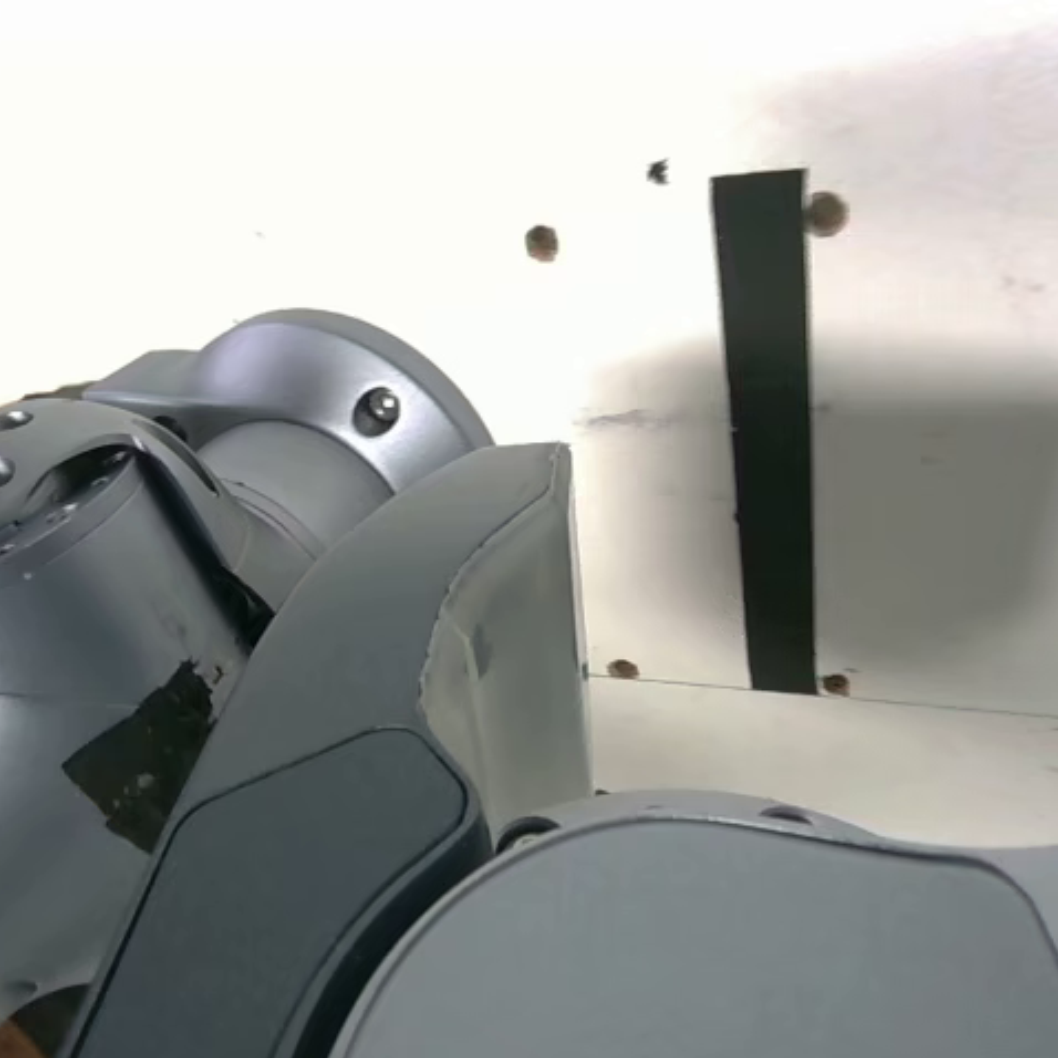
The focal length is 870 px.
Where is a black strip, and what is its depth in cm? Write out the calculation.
Location: (773, 423)
Opposite edges: (731, 432), (811, 431)
Apparent size = √((811 - 731)² + (432 - 431)²) = 80 px
Actual size ≈ 1.9 cm
Depth = focal length × actual size / apparent size = 870 × 1.9 / 80 = 20.7 cm
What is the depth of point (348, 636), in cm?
8.5
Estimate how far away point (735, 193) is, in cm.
18.6
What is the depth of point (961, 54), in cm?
16.0
